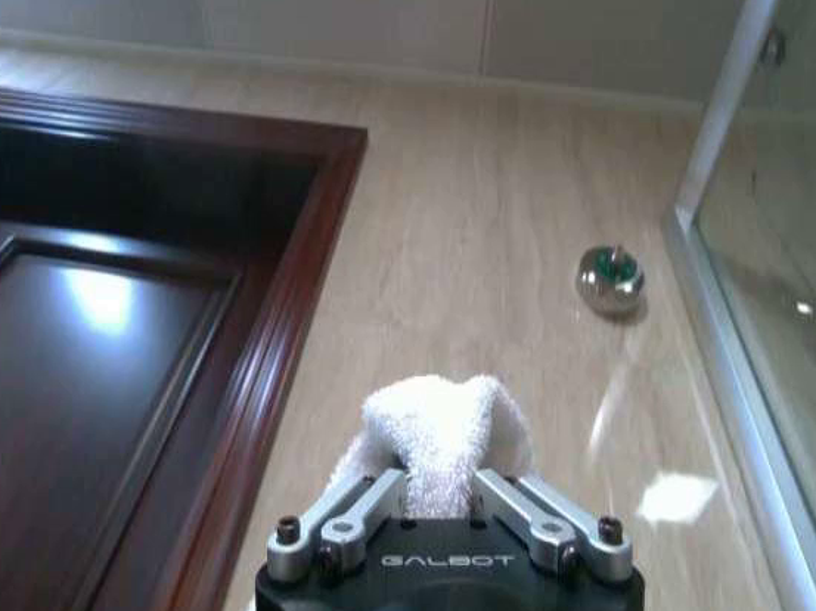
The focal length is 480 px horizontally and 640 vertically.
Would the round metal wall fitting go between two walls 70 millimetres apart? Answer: no
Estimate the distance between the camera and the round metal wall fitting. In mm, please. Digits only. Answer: 684
